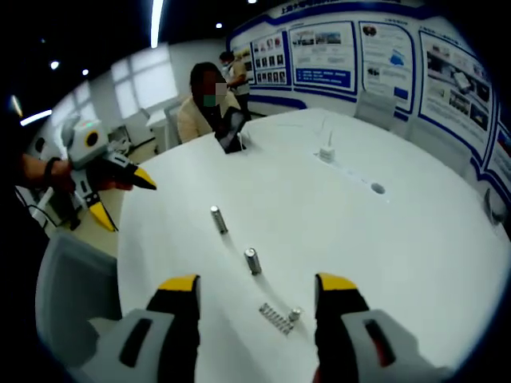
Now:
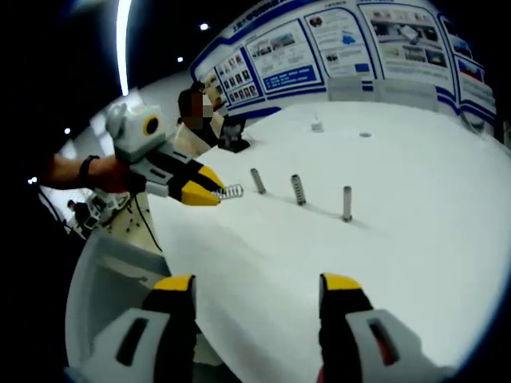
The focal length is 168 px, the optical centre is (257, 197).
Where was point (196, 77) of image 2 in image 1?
[230, 47]
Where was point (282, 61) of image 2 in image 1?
[321, 57]
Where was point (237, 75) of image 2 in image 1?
[271, 57]
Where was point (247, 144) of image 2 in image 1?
[241, 147]
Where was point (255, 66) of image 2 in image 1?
[292, 54]
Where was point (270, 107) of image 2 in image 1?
[294, 98]
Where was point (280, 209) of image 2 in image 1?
[230, 268]
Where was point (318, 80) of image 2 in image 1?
[352, 89]
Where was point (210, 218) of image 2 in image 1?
[164, 239]
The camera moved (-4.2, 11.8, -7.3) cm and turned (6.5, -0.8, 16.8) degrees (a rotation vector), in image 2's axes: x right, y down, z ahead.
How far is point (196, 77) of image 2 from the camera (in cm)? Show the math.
Same point in image 1: (230, 47)
Lens distortion: too large to triangulate
Depth ≈ 349.0 cm
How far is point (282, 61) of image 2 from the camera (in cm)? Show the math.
Same point in image 1: (321, 57)
Lens distortion: too large to triangulate
Depth ≈ 184.3 cm
